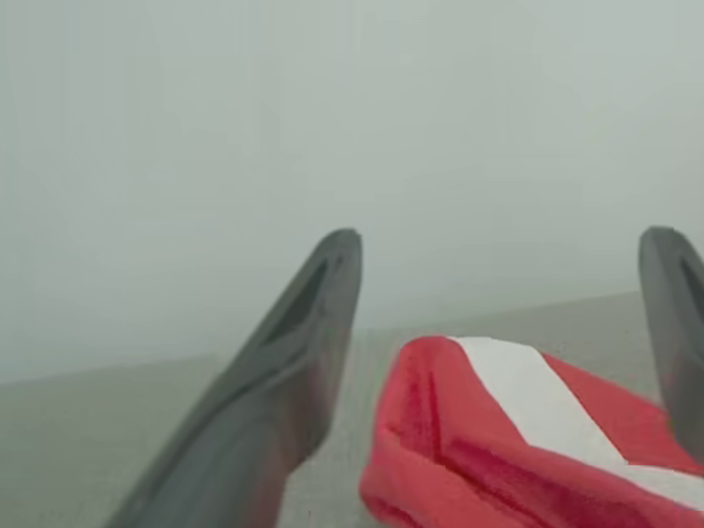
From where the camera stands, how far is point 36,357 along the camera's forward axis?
2.046ft

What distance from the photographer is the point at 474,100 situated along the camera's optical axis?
0.558 m

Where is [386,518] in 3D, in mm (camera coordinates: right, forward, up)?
(13, 264, -96)

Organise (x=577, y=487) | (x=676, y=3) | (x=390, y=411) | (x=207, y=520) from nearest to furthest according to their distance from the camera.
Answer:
1. (x=207, y=520)
2. (x=577, y=487)
3. (x=390, y=411)
4. (x=676, y=3)

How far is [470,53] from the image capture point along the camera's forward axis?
54.5 centimetres

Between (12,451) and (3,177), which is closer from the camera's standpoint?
(12,451)

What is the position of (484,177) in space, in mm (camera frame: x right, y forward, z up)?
(114, 583, 74)

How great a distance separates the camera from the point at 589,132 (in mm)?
572

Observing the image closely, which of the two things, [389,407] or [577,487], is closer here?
[577,487]

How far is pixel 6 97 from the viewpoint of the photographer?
545mm

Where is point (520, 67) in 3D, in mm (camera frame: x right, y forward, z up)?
(138, 550, 162)

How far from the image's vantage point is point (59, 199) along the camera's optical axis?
1.887ft

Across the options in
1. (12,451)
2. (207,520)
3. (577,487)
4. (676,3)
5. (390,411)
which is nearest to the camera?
(207,520)

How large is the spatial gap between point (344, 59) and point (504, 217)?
19.1 cm

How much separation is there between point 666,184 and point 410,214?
0.238 metres

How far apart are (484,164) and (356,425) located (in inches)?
11.63

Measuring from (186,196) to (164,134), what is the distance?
50 millimetres

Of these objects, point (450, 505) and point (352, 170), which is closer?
point (450, 505)

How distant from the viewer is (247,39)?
1.757 feet

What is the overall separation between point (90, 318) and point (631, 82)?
0.494 meters

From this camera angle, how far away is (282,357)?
8.7cm

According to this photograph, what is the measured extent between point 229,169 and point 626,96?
1.108 ft

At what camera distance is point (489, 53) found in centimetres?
54.5
